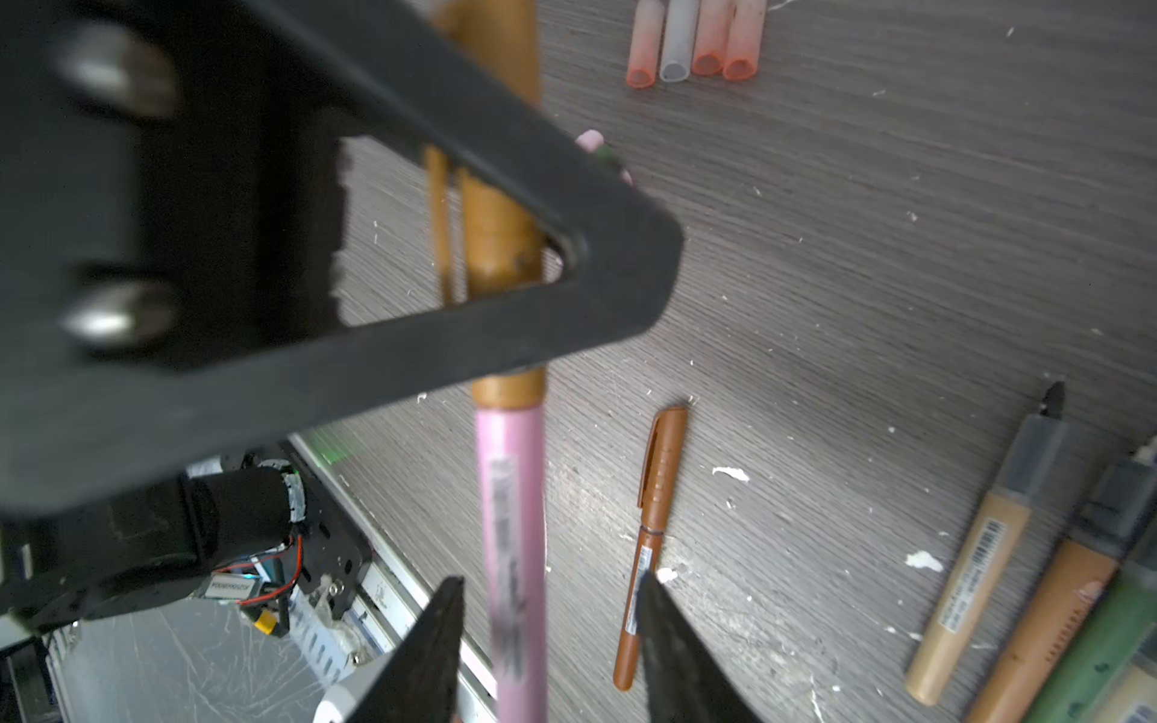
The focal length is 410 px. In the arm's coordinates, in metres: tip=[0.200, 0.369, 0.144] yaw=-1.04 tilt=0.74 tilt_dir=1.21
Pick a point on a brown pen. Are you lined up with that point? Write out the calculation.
Brown pen: pixel (651, 544)
Where the gripper would land if it went straight down: (550, 596)
Offset right in the image ≈ -0.010 m, ignoring height (the point only appears right of the landing spot because of the viewpoint)
Offset up in the image ≈ -0.022 m, ignoring height (the point only appears above the landing spot because of the viewpoint)
Image right, in the arm's axes = (cos(yaw), sin(yaw)) = (cos(-1.04), sin(-1.04)) = (0.506, -0.862)
Image up, in the arm's axes = (-sin(yaw), cos(yaw)) = (0.862, 0.506)
Move = offset right × image right + offset up × image up = -0.010 × (0.506, -0.862) + (-0.022) × (0.862, 0.506) = (-0.024, -0.003) m
Target = tip + move = (0.200, 0.369) + (-0.024, -0.003) = (0.176, 0.366) m
Length of the move = √((-0.024)² + (-0.003)²) = 0.024 m
Lined up (within 0.02 m)? 0.024 ≥ 0.02, so no
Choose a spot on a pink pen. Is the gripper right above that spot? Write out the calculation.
Pink pen: pixel (510, 500)
Where the gripper would land if it went straight down: (550, 596)
Offset right in the image ≈ 0.009 m, ignoring height (the point only appears left of the landing spot because of the viewpoint)
Offset up in the image ≈ 0.027 m
Image right, in the arm's axes = (cos(yaw), sin(yaw)) = (cos(-1.04), sin(-1.04)) = (0.506, -0.862)
Image up, in the arm's axes = (-sin(yaw), cos(yaw)) = (0.862, 0.506)
Move = offset right × image right + offset up × image up = 0.009 × (0.506, -0.862) + 0.027 × (0.862, 0.506) = (0.028, 0.006) m
Target = tip + move = (0.200, 0.369) + (0.028, 0.006) = (0.228, 0.375) m
Length of the move = √(0.028² + 0.006²) = 0.029 m
Lined up (within 0.02 m)? 0.029 ≥ 0.02, so no
